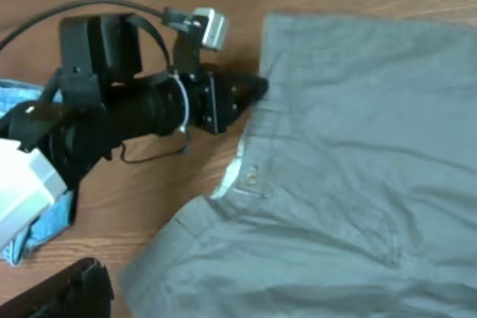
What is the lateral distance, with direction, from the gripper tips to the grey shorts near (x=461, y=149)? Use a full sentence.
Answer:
Lining my fingers up with the grey shorts near (x=461, y=149) takes a sideways move of 0.166 meters to the right.
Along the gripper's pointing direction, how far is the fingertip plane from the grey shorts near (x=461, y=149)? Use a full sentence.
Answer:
To be level with the grey shorts near (x=461, y=149), the gripper must still advance 0.353 meters.
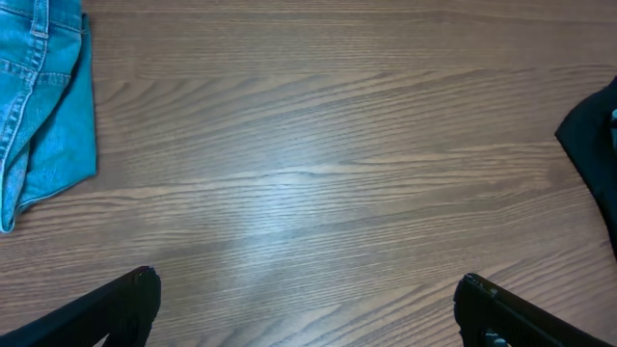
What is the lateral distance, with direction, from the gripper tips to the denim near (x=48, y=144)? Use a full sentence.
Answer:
Lining my fingers up with the denim near (x=48, y=144) takes a sideways move of 0.260 meters to the left.
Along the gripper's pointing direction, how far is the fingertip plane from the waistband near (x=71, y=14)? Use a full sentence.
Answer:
To be level with the waistband near (x=71, y=14), the gripper must still advance 0.270 meters.
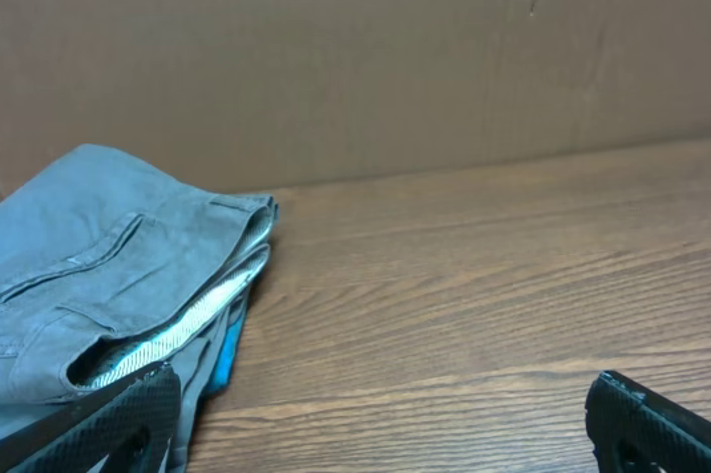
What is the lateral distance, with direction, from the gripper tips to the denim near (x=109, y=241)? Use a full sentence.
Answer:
Lining my fingers up with the denim near (x=109, y=241) takes a sideways move of 0.233 meters to the left.
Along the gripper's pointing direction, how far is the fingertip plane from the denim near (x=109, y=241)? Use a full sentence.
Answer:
To be level with the denim near (x=109, y=241), the gripper must still advance 0.249 meters.
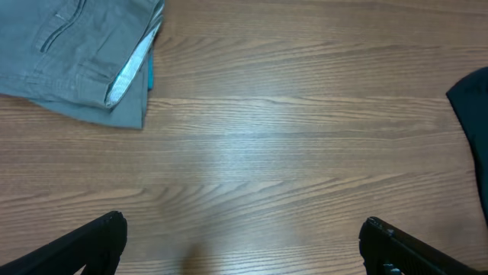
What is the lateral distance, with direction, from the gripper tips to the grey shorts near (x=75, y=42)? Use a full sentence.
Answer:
Lining my fingers up with the grey shorts near (x=75, y=42) takes a sideways move of 0.259 meters to the left.
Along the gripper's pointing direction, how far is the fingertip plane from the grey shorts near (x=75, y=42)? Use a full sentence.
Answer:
To be level with the grey shorts near (x=75, y=42), the gripper must still advance 0.328 meters.
